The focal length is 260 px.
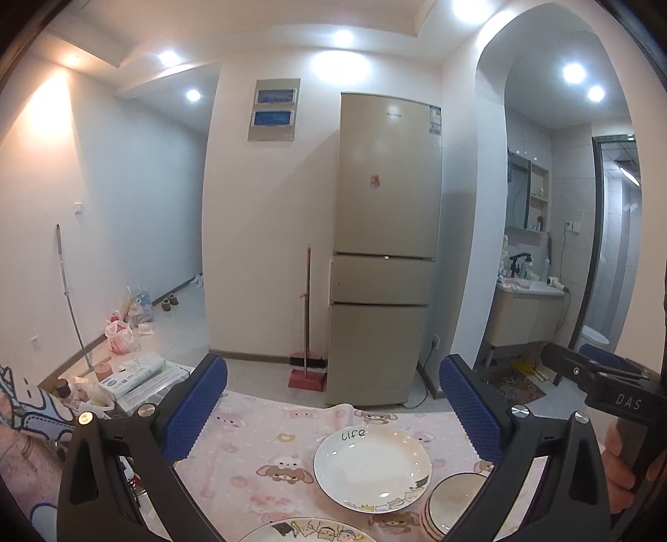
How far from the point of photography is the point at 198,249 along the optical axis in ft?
12.046

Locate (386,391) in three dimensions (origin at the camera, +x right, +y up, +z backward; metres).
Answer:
(0.315, -0.656, -1.412)

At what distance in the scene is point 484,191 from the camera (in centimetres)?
119.7

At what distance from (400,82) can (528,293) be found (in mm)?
1722

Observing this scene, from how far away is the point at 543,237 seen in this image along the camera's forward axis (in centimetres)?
168.9

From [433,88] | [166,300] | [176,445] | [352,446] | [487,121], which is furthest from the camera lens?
[166,300]

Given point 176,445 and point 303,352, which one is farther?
point 303,352

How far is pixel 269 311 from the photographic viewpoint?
5.791 feet

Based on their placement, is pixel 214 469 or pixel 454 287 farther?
pixel 454 287

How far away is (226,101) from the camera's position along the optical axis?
1386 millimetres

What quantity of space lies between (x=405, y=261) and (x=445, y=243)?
58.5cm

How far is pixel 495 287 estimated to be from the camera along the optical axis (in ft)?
4.720

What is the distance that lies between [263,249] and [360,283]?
76.6 cm

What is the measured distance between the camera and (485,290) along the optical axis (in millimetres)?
1345

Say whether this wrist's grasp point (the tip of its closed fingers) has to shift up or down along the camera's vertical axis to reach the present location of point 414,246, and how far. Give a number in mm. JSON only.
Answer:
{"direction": "up", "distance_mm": 204}

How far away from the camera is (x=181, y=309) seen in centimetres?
267.2

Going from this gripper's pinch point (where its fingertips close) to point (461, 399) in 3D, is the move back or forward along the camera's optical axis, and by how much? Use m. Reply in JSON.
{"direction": "back", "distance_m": 0.042}

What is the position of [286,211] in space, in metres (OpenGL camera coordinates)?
(-0.306, 0.456, -1.599)

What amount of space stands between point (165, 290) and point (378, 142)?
3120 mm

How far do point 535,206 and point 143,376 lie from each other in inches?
101.53

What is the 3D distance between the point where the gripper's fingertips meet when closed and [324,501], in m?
0.347

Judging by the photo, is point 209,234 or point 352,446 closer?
point 352,446

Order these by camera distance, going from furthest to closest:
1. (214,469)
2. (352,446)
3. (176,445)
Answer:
1. (352,446)
2. (214,469)
3. (176,445)

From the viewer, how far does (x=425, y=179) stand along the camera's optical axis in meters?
1.119

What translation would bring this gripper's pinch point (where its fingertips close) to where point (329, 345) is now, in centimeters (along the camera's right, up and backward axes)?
(-1.8, -30.0, -118.5)

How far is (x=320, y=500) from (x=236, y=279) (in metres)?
1.598

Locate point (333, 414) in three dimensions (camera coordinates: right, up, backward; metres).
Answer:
(0.000, -0.283, -0.493)
